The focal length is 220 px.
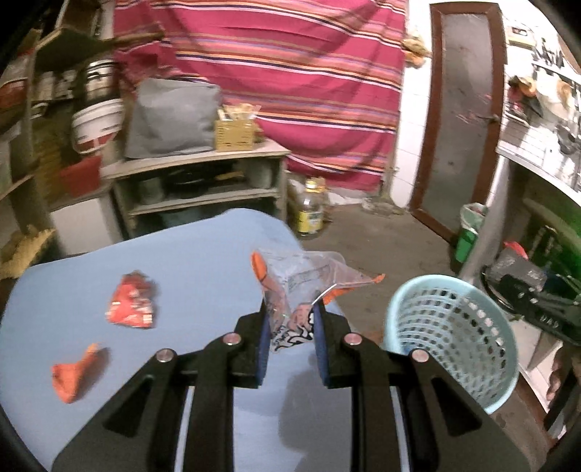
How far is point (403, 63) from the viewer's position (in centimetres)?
109.8

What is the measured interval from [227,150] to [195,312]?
732 mm

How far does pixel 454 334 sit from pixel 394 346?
24.1 cm

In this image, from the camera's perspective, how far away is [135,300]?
243mm

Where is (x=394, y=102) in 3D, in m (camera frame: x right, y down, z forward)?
(0.746, -0.979, 1.268)

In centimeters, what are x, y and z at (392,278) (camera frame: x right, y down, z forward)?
(52.7, 20.5, 106.4)

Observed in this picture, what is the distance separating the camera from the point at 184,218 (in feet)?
3.506

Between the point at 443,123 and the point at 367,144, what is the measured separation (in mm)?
623

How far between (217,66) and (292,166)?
0.758m

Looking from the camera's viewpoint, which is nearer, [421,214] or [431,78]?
[431,78]

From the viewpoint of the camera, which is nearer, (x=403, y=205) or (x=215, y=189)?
(x=215, y=189)

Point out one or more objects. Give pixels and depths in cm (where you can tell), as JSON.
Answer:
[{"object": "crumpled clear plastic wrapper", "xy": [301, 283]}, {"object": "striped curtain", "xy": [291, 73], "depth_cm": 100.2}, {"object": "blue table", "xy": [203, 261], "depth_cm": 36.0}, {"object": "basket", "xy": [454, 337], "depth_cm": 32.2}, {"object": "yellow bottle", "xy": [308, 211], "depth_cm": 125.1}, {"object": "red wrapper", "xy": [131, 305], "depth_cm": 24.0}]

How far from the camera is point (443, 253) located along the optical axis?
125.5 centimetres

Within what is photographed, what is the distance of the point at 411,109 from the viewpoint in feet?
4.434

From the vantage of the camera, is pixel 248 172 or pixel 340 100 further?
pixel 340 100

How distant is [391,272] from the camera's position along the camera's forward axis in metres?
1.103

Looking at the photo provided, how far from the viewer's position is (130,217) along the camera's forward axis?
2.646ft

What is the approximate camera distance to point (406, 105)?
137.1 cm
